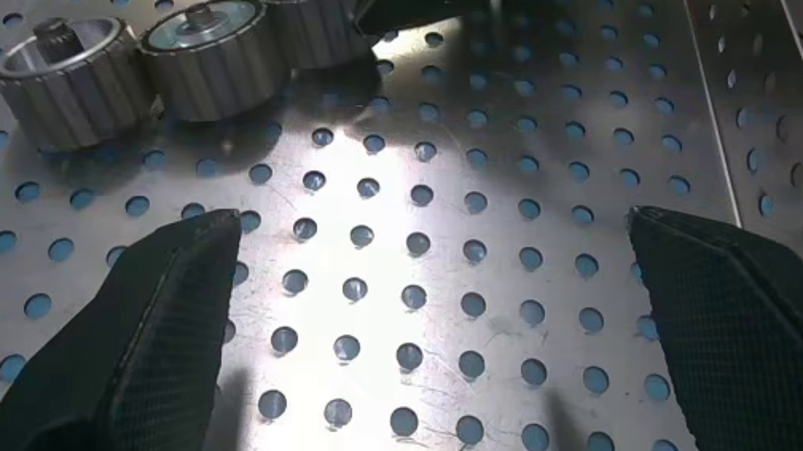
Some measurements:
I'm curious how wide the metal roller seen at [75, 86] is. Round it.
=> 3 centimetres
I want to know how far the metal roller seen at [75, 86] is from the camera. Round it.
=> 15 centimetres
